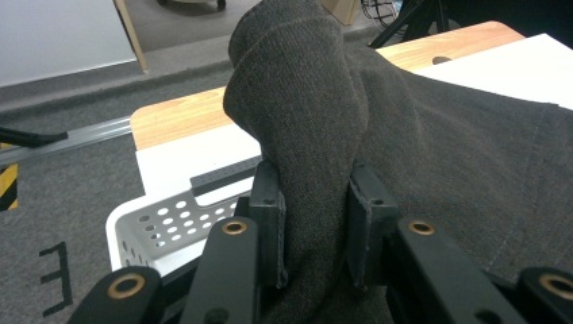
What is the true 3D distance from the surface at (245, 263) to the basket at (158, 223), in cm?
21.2 cm
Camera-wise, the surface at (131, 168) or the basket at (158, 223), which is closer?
The basket at (158, 223)
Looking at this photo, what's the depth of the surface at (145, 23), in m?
1.623 m
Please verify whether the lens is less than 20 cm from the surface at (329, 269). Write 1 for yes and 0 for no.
1
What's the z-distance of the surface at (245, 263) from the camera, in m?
0.059 m
